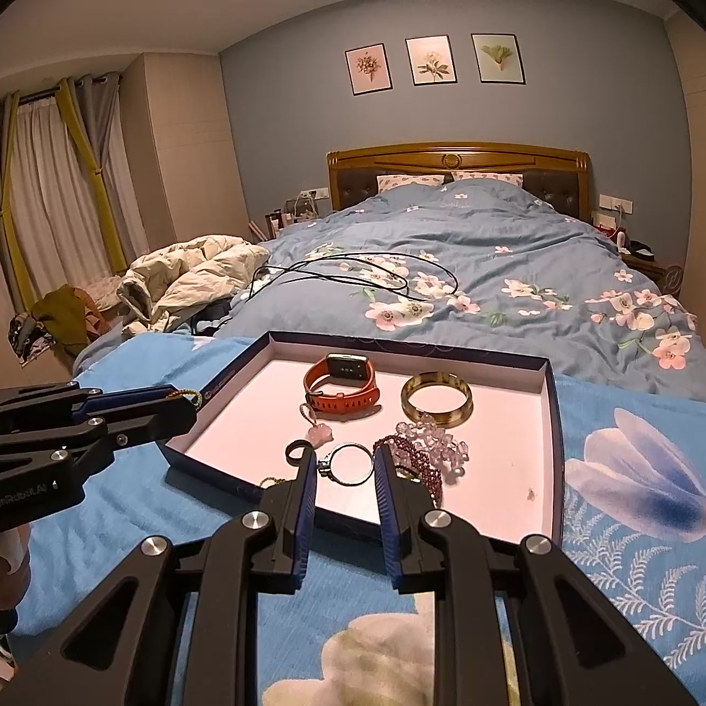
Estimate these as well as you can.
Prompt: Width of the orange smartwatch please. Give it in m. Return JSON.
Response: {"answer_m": 0.068}

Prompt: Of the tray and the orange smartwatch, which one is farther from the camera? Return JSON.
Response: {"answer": "orange smartwatch"}

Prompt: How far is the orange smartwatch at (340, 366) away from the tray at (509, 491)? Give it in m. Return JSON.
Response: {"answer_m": 0.188}

